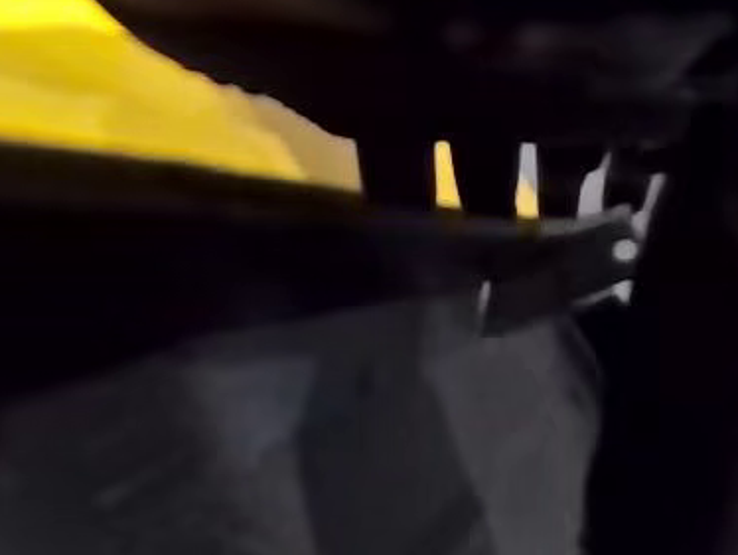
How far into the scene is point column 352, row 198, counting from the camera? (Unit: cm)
9.2 cm
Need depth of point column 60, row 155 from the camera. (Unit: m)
0.082 m
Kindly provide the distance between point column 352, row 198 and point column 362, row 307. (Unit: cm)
1.8 cm
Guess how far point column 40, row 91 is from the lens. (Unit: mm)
109 mm
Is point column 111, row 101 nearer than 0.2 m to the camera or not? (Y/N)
Y
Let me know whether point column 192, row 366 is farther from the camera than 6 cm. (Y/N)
Y
